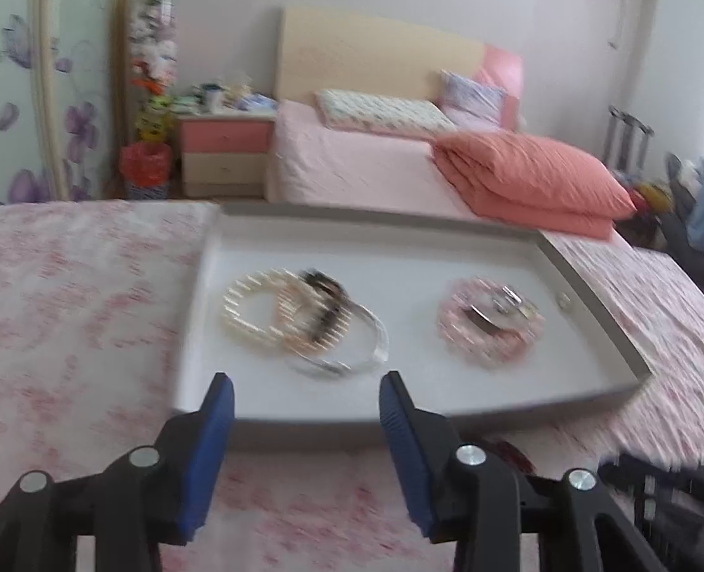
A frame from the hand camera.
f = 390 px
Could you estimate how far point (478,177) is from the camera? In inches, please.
about 48.3in

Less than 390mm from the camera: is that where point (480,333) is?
yes

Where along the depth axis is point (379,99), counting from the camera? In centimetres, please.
about 188.3cm

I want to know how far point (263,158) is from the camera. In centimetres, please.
about 182.5cm

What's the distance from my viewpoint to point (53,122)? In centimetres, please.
about 103.0cm

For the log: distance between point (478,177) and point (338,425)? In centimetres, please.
about 122.1cm

